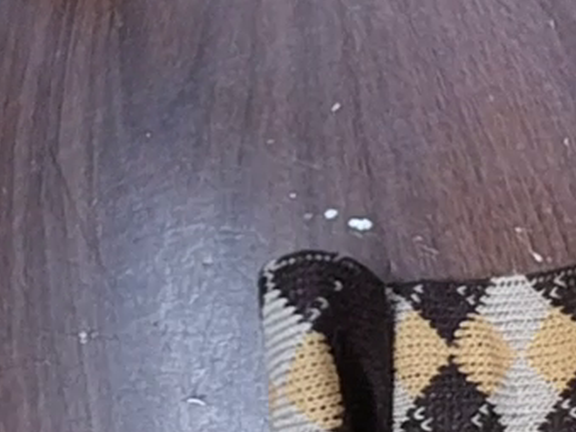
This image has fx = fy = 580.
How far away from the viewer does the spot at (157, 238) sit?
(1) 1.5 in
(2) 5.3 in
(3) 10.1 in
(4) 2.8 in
(2)

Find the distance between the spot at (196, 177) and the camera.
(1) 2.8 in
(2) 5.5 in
(2)

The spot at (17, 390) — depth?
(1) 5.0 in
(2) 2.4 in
(1)

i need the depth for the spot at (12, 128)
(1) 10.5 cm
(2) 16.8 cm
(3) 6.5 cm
(2)

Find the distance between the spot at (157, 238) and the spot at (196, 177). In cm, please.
1.8 cm.

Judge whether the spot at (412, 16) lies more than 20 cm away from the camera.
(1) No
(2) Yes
(1)

